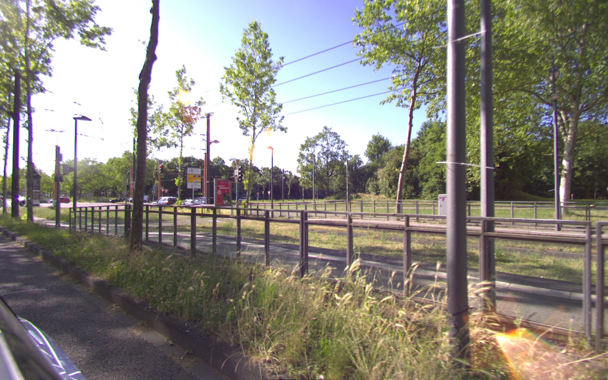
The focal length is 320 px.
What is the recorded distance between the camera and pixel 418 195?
38257 millimetres

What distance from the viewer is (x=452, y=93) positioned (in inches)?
87.1

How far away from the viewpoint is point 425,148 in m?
47.1

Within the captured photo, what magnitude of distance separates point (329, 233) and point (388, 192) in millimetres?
30299

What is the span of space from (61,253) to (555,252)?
1194 centimetres

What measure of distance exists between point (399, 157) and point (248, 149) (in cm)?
2424

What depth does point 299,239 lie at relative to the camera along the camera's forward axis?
34.9 ft

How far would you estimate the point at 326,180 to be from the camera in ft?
158

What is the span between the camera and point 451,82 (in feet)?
7.24

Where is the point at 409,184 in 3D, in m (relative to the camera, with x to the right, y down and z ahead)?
(13.63, -0.57, 39.09)

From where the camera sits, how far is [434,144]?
40.6 m

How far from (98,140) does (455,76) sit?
2332 cm

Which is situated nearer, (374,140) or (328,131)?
(328,131)

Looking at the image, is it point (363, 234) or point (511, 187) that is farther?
point (511, 187)

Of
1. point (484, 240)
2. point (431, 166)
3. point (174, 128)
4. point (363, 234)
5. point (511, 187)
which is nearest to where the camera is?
point (484, 240)

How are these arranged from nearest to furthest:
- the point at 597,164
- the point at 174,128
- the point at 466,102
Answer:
1. the point at 466,102
2. the point at 174,128
3. the point at 597,164

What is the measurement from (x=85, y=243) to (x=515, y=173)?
133ft

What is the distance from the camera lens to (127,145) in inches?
1454

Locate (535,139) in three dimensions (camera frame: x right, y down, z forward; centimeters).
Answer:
(2160, -435, 2882)

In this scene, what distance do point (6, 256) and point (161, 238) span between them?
144 inches

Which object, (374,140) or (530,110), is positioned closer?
(530,110)

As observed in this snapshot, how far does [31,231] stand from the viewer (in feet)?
38.1

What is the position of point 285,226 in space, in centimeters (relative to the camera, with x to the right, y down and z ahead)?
(-69, 180, 1539)
